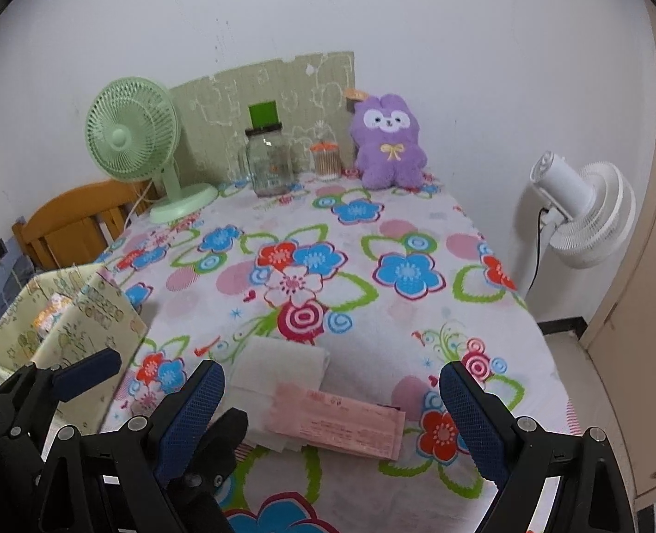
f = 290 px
Operator: From the camera, how far is the bin at (93,311) in inches? Leave out the unit.
Robot: 7.7
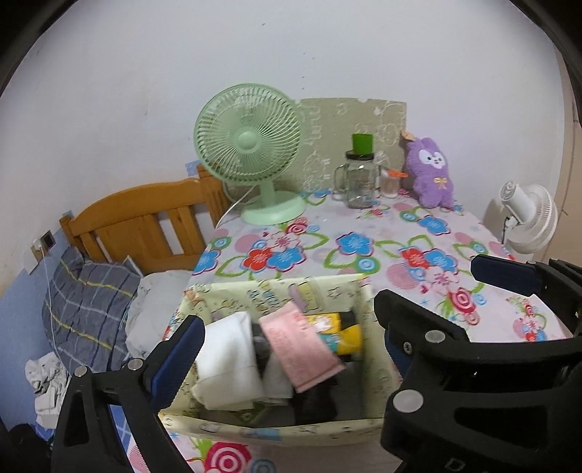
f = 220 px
Operator: From the camera, how far is the yellow fabric bin at (327,291) in inches? Leave out the unit.
Robot: 9.0
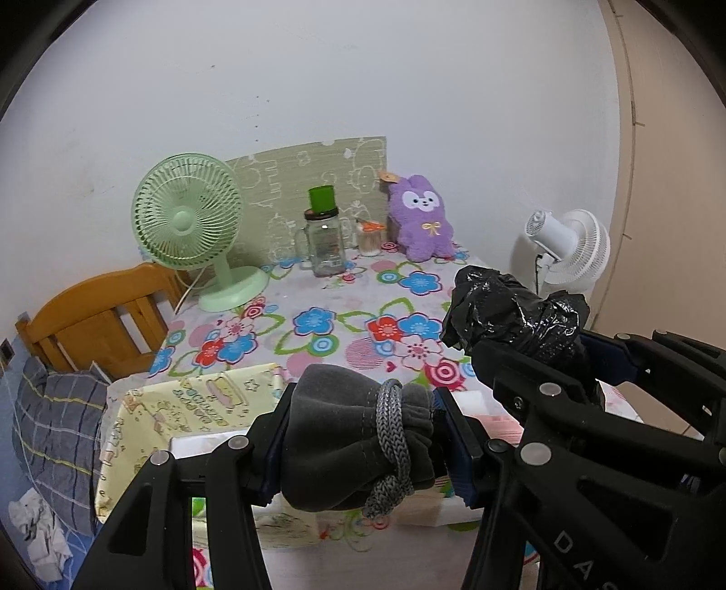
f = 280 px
Operator: From the camera, how far is the yellow fabric bin at (150,418) in inches? Leave out the unit.
Robot: 9.3
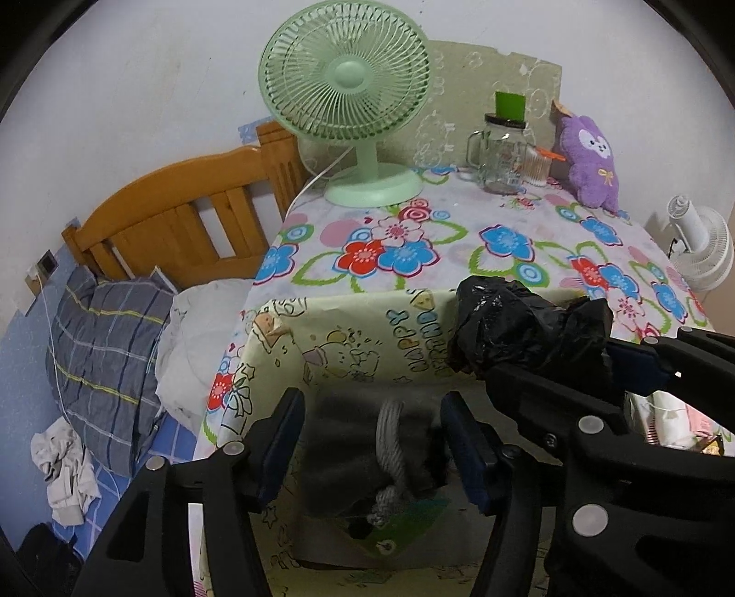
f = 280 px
Operator: From the camera, how far is the soft grey fuzzy cloth pouch at (367,450) in inches? Leave out the unit.
Robot: 3.1
